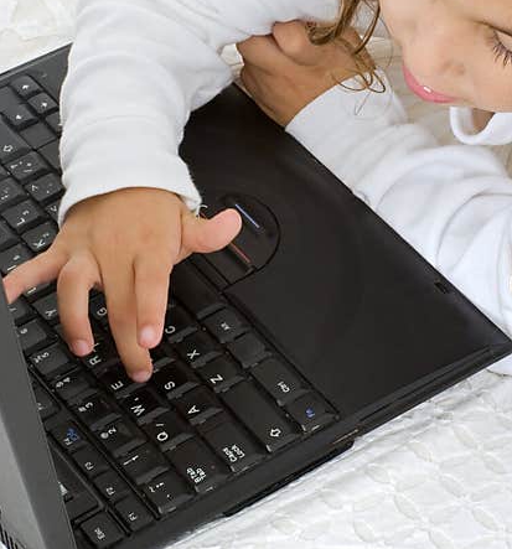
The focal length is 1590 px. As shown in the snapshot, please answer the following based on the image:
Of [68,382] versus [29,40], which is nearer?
[68,382]

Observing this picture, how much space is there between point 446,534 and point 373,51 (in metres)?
0.32

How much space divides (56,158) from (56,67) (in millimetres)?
62

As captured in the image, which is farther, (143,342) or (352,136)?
(352,136)

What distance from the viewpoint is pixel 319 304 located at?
2.41ft

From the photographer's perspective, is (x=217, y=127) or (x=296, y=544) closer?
(x=296, y=544)

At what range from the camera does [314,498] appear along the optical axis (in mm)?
706

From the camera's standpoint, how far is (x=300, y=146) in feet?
2.67

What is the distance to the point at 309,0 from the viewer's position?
0.86 m

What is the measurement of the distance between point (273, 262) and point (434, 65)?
0.40ft

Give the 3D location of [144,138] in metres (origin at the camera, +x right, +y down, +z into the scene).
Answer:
(-0.05, -0.07, 0.78)

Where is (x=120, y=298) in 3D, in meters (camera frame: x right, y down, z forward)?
(-0.06, 0.01, 0.72)

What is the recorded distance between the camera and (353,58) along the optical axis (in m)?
0.86

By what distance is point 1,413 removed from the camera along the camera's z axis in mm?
505

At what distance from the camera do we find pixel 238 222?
744 mm

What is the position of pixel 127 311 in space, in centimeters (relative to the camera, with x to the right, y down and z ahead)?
(-6, 2, 71)

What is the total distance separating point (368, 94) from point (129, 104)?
0.46ft

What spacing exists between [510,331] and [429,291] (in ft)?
0.14

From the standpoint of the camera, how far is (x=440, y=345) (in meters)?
0.72

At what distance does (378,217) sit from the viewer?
2.55 feet

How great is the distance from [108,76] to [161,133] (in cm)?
4
